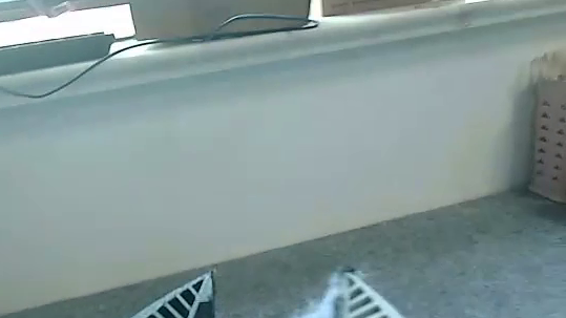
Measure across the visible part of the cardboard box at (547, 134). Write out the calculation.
True size ~ 17.4 cm
Edges: (547, 55), (547, 198)
Apparent size = 198 - 55 = 143 px
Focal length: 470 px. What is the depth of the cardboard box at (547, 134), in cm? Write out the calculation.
Depth = focal length * true size / apparent size = 470 * 17.4 / 143 = 57.2 cm
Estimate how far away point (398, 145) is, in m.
0.57
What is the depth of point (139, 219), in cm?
52.5
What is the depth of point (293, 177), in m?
0.55
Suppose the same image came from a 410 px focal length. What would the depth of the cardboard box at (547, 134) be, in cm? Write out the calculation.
Depth = focal length * true size / apparent size = 410 * 17.4 / 143 = 49.9 cm
